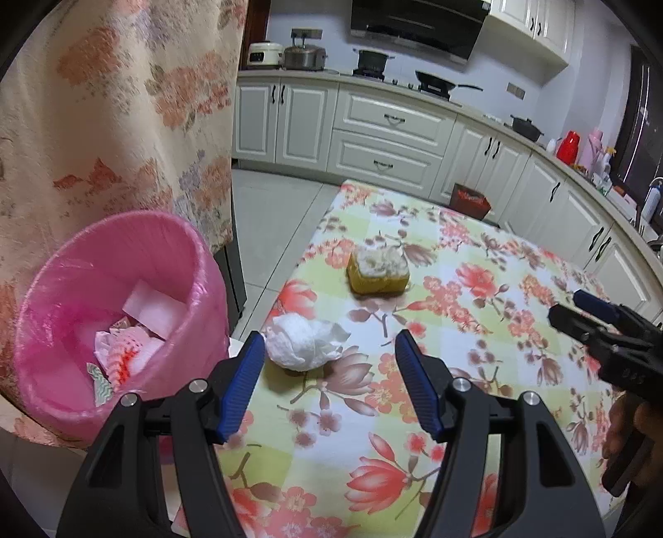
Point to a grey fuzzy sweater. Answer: not in view
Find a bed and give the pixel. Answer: no bed in this image
